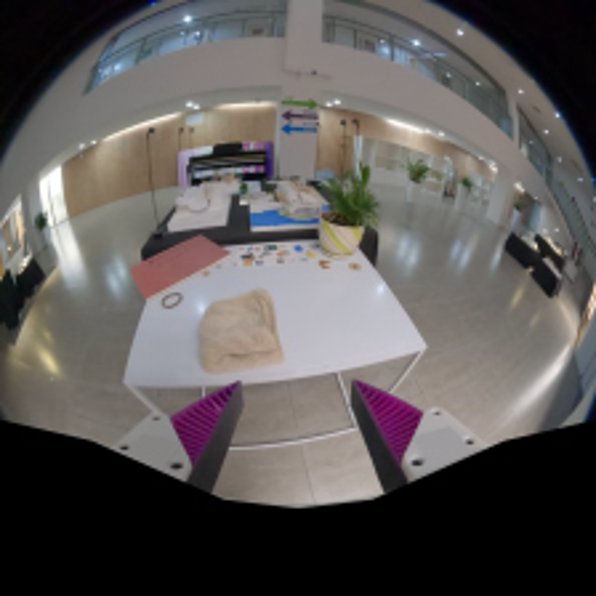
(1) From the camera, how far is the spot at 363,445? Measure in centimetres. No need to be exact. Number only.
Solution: 104
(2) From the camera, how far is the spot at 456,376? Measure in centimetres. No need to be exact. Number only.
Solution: 138
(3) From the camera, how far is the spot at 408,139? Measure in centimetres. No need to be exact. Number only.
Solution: 509
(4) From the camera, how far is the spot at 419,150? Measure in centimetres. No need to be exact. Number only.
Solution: 532
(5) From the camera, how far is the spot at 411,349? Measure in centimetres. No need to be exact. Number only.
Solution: 58
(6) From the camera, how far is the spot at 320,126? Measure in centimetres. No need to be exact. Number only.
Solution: 473
